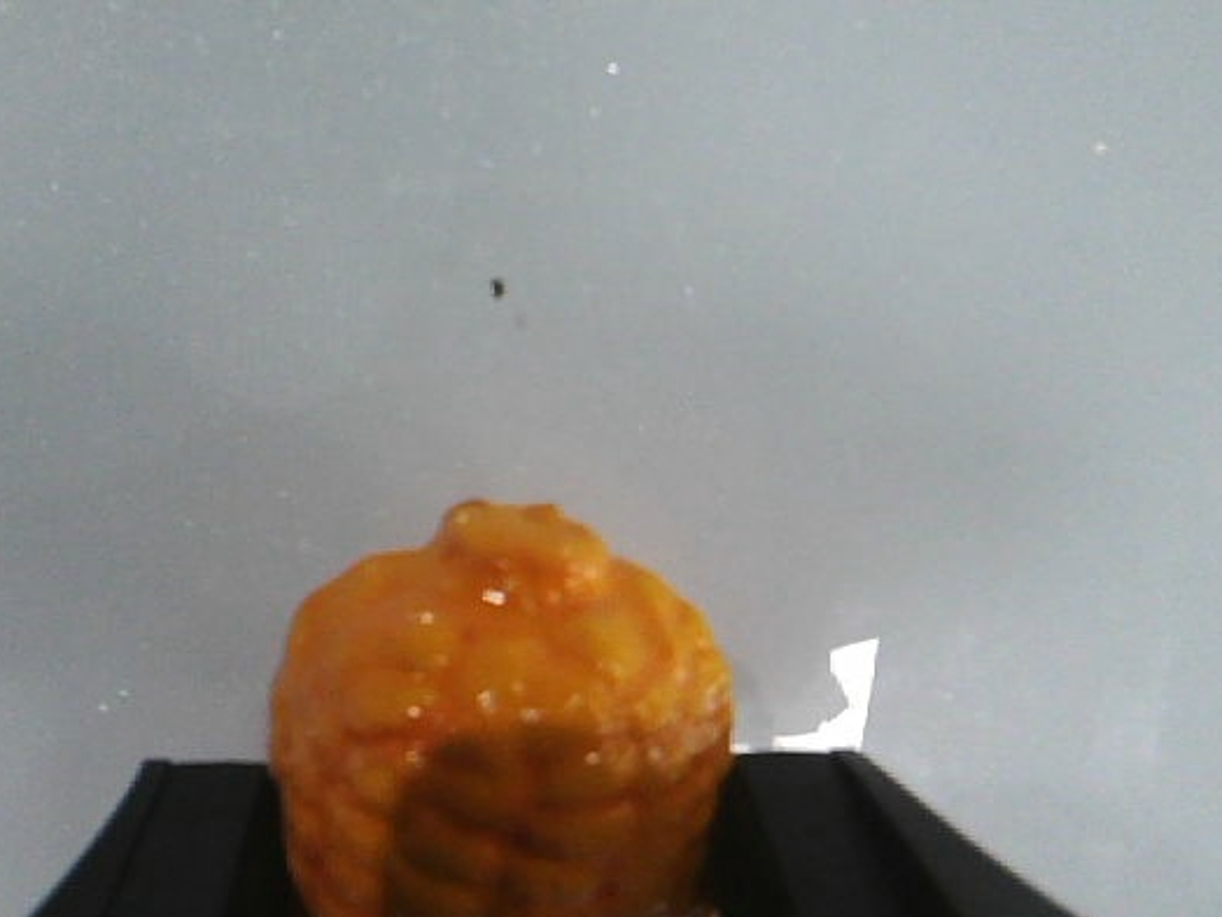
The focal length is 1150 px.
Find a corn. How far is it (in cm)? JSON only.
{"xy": [502, 710], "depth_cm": 9.5}
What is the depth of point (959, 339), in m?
0.128
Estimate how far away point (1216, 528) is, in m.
0.132
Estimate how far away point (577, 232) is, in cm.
12.7
